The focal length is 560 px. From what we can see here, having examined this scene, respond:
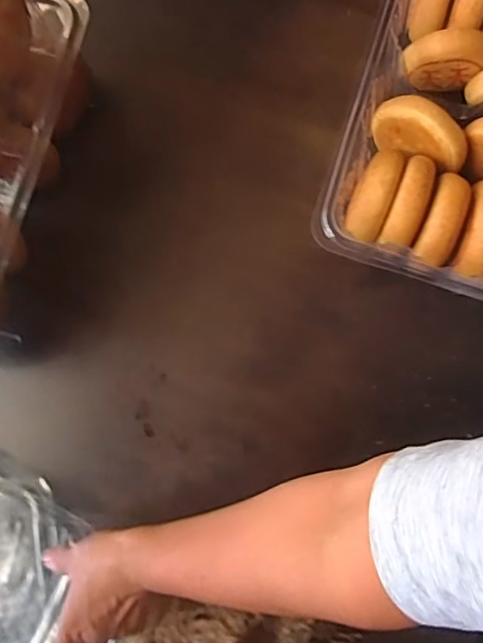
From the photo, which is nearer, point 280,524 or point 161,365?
point 280,524

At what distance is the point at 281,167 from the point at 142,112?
0.585 ft

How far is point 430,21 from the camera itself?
529 millimetres

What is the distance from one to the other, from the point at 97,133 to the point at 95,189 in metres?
0.067

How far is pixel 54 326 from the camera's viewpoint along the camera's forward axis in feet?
2.097

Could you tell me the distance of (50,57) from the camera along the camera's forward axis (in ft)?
1.755

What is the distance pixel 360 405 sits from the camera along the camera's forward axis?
58.6cm

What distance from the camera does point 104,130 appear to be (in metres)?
0.650

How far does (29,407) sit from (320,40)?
20.88 inches

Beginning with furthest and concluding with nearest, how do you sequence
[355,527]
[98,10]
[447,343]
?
[98,10] → [447,343] → [355,527]

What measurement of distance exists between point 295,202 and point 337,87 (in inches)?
5.92

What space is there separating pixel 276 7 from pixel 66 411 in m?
0.526

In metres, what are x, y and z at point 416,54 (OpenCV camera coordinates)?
(0.178, -0.272, 0.520)

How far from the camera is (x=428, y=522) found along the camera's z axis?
259mm

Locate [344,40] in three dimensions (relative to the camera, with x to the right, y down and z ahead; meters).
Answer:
(0.123, -0.341, 0.625)

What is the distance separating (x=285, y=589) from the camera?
1.108ft

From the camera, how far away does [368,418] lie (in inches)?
22.90

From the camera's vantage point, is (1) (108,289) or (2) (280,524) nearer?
(2) (280,524)

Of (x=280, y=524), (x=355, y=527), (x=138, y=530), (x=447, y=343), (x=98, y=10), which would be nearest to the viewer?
(x=355, y=527)

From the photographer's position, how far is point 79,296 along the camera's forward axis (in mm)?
638

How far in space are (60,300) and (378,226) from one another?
357 millimetres

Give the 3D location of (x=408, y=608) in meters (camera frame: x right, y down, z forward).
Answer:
(0.081, 0.135, 0.280)

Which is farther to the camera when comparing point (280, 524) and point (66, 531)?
point (66, 531)
